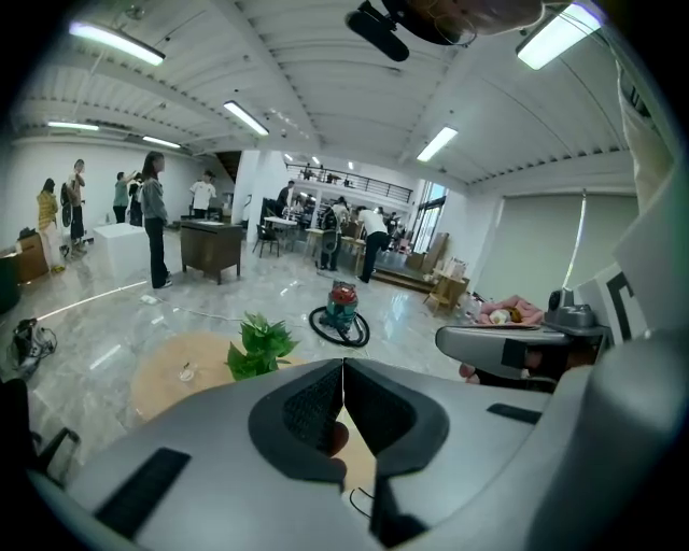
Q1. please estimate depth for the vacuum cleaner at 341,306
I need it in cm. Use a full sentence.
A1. The distance between the lens and the vacuum cleaner at 341,306 is 159.3 cm.

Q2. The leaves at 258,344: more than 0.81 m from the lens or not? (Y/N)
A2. N

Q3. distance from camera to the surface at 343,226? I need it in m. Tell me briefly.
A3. The depth of the surface at 343,226 is 3.150 m.

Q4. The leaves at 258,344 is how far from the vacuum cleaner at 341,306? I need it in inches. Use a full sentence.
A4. A straight line from the vacuum cleaner at 341,306 to the leaves at 258,344 would be 47.8 in long.

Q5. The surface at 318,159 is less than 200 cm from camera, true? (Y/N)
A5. N

